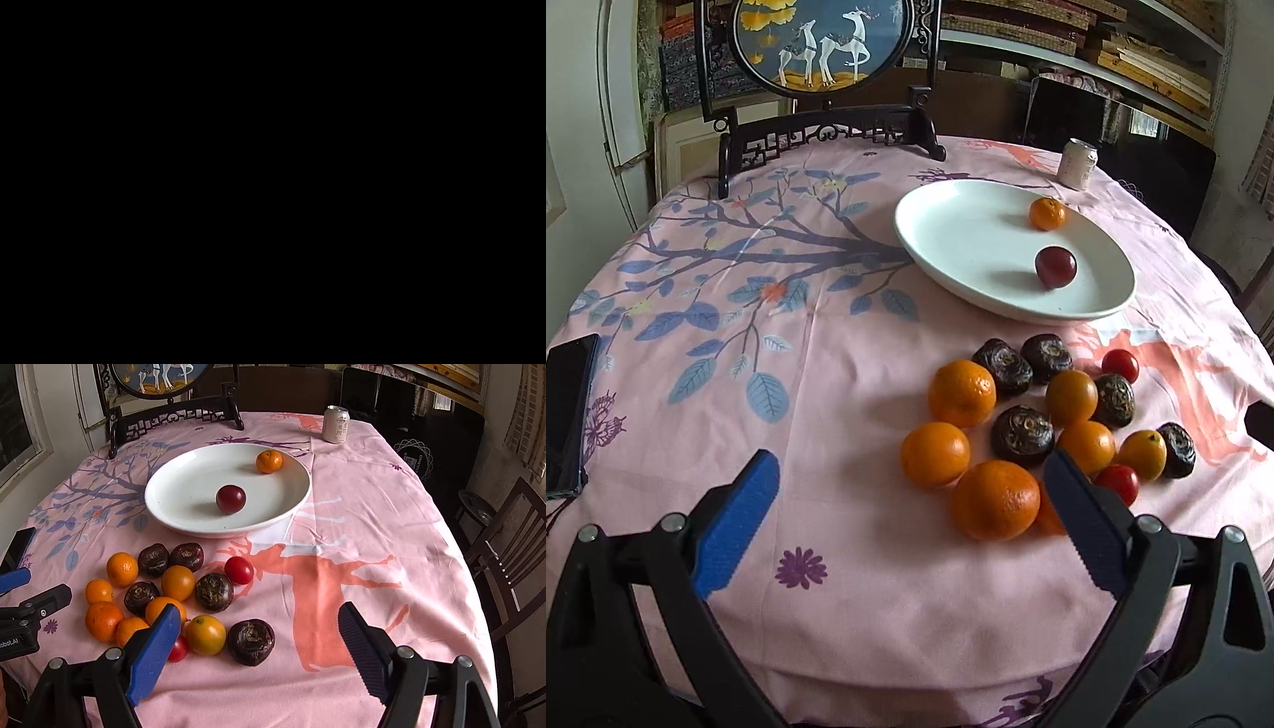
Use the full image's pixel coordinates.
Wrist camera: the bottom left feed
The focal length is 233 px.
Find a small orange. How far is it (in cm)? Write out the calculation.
Location: (269, 461)
Opposite edges: (255, 461), (283, 461)
Apparent size = 283 - 255 = 28 px
Physical size: about 4.7 cm
Distance = focal length * physical size / apparent size = 233 * 4.7 / 28 = 39.1 cm
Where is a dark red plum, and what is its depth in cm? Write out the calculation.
Location: (230, 499)
Opposite edges: (217, 505), (244, 491)
Apparent size = sqrt((244 - 217)^2 + (505 - 491)^2) = 30 px
Physical size: about 4.1 cm
Distance = focal length * physical size / apparent size = 233 * 4.1 / 30 = 31.8 cm
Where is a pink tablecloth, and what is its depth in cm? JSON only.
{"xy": [359, 509], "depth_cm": 33.1}
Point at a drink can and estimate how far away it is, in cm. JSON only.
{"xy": [335, 425], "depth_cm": 48.5}
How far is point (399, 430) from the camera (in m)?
1.01
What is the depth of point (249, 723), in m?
0.14
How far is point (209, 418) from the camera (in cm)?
60.3
